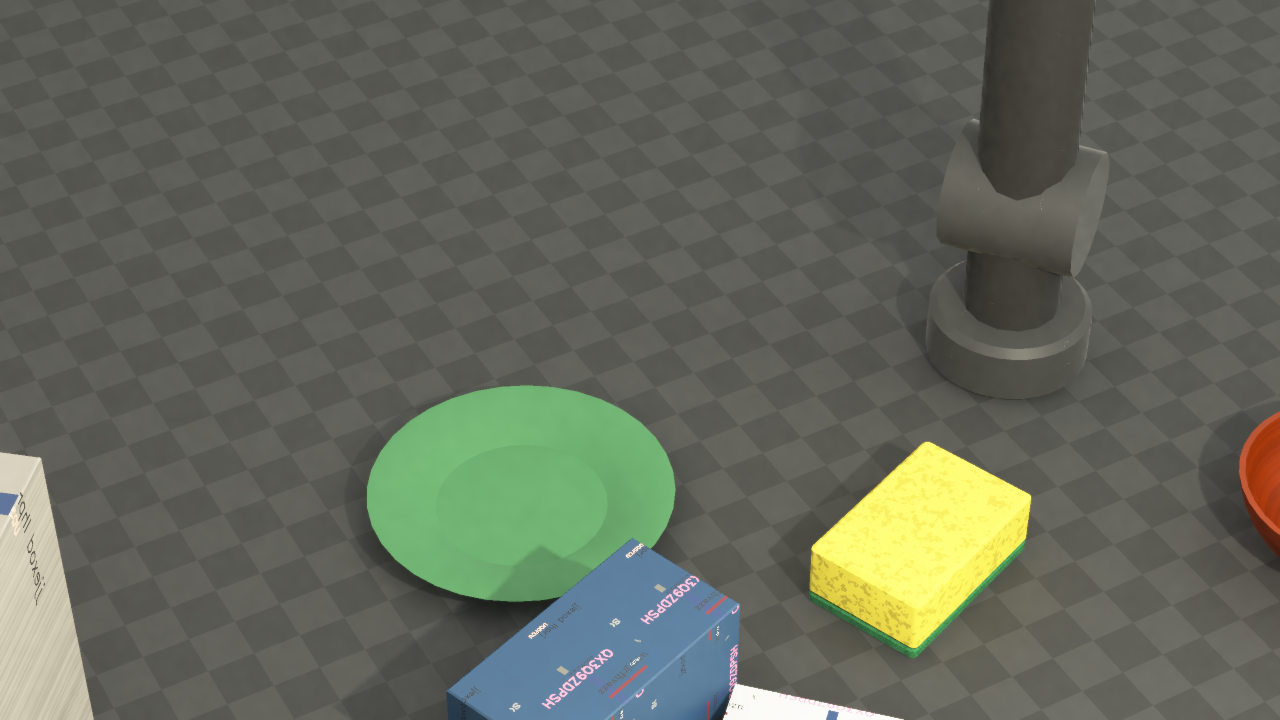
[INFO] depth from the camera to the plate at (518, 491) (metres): 1.36
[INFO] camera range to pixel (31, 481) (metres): 1.14
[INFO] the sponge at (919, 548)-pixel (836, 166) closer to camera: sponge at (919, 548)
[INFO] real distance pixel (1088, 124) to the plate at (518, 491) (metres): 0.45
